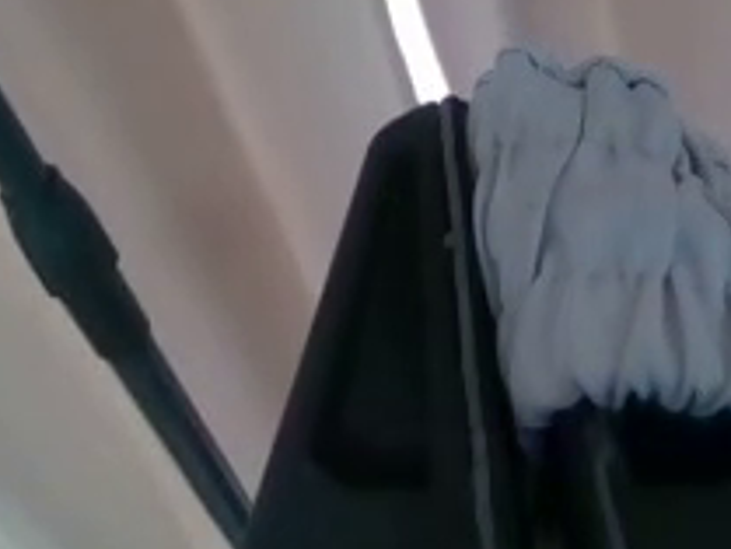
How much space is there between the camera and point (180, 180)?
73.1 centimetres

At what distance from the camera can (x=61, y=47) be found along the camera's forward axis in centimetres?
63.0

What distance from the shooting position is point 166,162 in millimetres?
718

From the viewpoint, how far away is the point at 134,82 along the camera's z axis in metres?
0.670

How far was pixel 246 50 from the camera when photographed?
67.8 cm

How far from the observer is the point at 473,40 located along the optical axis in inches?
25.84

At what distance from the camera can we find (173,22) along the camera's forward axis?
0.660m

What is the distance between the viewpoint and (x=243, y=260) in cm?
80.2

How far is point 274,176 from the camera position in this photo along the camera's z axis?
2.480 feet
